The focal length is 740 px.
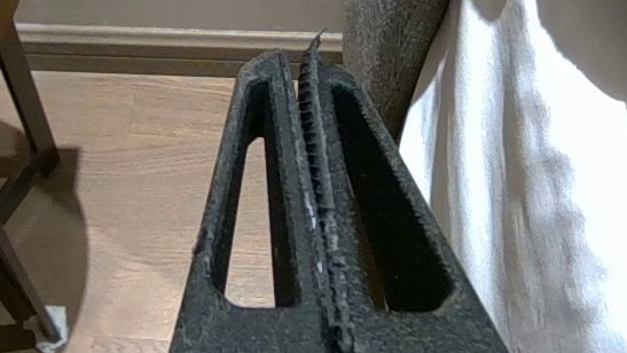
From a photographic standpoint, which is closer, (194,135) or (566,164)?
(566,164)

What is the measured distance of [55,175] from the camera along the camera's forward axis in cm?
95.4

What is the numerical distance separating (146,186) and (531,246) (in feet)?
2.312

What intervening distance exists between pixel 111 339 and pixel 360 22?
0.460m

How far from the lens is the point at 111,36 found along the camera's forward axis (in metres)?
0.974

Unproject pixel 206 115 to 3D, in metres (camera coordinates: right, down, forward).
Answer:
(-0.151, -0.087, 1.026)

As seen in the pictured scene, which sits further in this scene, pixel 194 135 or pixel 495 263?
pixel 194 135

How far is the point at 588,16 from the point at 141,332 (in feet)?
2.174

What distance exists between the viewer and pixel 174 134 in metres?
1.004

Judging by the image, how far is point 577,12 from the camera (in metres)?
0.313

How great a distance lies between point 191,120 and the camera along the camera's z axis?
1018mm

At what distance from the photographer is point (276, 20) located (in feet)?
3.022

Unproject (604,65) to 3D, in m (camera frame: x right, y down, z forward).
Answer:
(0.110, -0.043, 0.295)

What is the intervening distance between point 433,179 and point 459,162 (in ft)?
0.265

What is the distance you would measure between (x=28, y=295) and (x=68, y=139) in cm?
30.6

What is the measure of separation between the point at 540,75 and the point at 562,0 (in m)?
0.033

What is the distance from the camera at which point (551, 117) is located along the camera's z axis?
0.310m

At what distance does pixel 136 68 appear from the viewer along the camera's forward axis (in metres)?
1.026

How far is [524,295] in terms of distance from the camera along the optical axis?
0.329 meters

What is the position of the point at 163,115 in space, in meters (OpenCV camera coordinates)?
(-0.212, -0.087, 1.021)
